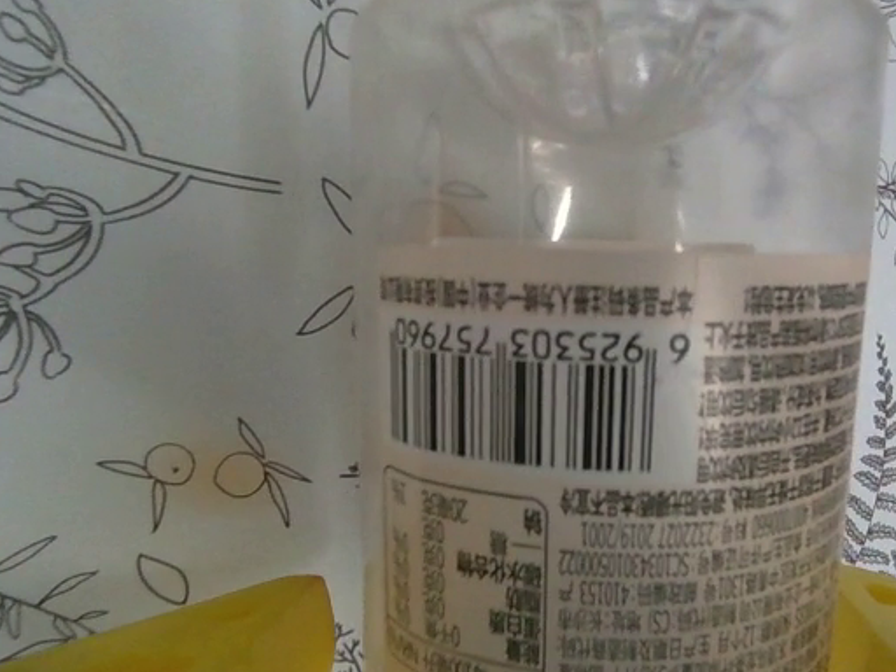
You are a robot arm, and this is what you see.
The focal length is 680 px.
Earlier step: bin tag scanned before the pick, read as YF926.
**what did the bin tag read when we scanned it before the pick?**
It read YF926.

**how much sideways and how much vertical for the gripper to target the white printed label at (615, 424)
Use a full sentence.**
In the plane normal to the approach direction, the tool must move to align with the white printed label at (615, 424) by 0.2 inches to the right and 1.6 inches up.

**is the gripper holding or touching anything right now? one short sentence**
It looks like the yellow fingers are on either side of an upside-down plastic bottle, but contact isn't visible.

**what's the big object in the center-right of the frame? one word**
Bottle

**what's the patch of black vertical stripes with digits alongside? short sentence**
It's a product barcode, shown upside down.

